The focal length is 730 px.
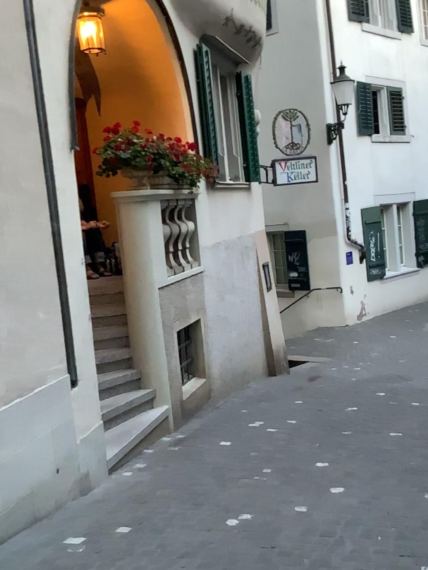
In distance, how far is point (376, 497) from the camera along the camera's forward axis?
4572 mm

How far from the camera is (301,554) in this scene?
3660 millimetres

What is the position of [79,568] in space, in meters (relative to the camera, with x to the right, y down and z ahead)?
(-0.65, 1.38, 3.59)

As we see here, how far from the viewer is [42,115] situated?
4.79 metres

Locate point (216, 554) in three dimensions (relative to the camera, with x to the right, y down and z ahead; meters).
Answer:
(0.01, 1.36, 3.69)

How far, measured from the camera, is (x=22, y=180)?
4492 mm

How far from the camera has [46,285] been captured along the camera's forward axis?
475 cm

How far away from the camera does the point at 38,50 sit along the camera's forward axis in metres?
4.73

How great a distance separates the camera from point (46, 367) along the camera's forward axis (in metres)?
4.66

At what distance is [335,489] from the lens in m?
4.73

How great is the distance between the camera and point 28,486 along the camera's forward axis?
14.3ft
